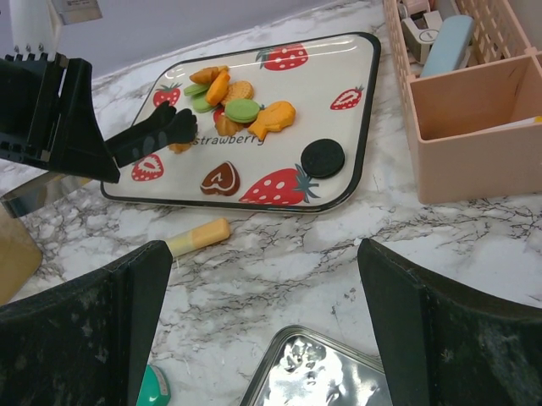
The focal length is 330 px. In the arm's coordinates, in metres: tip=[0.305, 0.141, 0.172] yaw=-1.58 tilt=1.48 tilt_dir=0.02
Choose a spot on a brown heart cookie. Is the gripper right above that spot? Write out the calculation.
Brown heart cookie: at (223, 181)
Going straight down, the gripper lands at: (336, 330)
Gap right in the image ~ -0.106 m
Gap up in the image ~ 0.171 m
Image right, in the arm's axes = (cos(yaw), sin(yaw)) = (cos(-1.58), sin(-1.58)) = (-0.009, -1.000)
Image up, in the arm's axes = (-sin(yaw), cos(yaw)) = (1.000, -0.009)
Move = gap right * image right + gap up * image up = -0.106 * (-0.009, -1.000) + 0.171 * (1.000, -0.009) = (0.172, 0.104) m
Goal = tip + move = (0.305, 0.141) + (0.172, 0.104) = (0.477, 0.245) m
Distance to move = sqrt(0.172**2 + 0.104**2) = 0.201 m
Lined up (within 0.02 m)? 0.201 >= 0.02, so no
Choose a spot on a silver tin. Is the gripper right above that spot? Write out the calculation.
Silver tin: at (306, 368)
Going straight down, the gripper lands at: (336, 330)
Gap right in the image ~ -0.027 m
Gap up in the image ~ -0.026 m
Image right, in the arm's axes = (cos(yaw), sin(yaw)) = (cos(-1.58), sin(-1.58)) = (-0.009, -1.000)
Image up, in the arm's axes = (-sin(yaw), cos(yaw)) = (1.000, -0.009)
Move = gap right * image right + gap up * image up = -0.027 * (-0.009, -1.000) + (-0.026) * (1.000, -0.009) = (-0.026, 0.027) m
Goal = tip + move = (0.305, 0.141) + (-0.026, 0.027) = (0.279, 0.168) m
Distance to move = sqrt((-0.026)**2 + 0.027**2) = 0.037 m
Lined up (within 0.02 m)? 0.037 >= 0.02, so no
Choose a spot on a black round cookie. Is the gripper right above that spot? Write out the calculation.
Black round cookie: at (323, 156)
Going straight down, the gripper lands at: (336, 330)
Gap right in the image ~ 0.011 m (measured in the arm's xy plane; from this camera angle, the point appears left of the landing spot)
Gap up in the image ~ 0.168 m
Image right, in the arm's axes = (cos(yaw), sin(yaw)) = (cos(-1.58), sin(-1.58)) = (-0.009, -1.000)
Image up, in the arm's axes = (-sin(yaw), cos(yaw)) = (1.000, -0.009)
Move = gap right * image right + gap up * image up = 0.011 * (-0.009, -1.000) + 0.168 * (1.000, -0.009) = (0.168, -0.013) m
Goal = tip + move = (0.305, 0.141) + (0.168, -0.013) = (0.473, 0.128) m
Distance to move = sqrt(0.168**2 + (-0.013)**2) = 0.169 m
Lined up (within 0.02 m)? 0.169 >= 0.02, so no
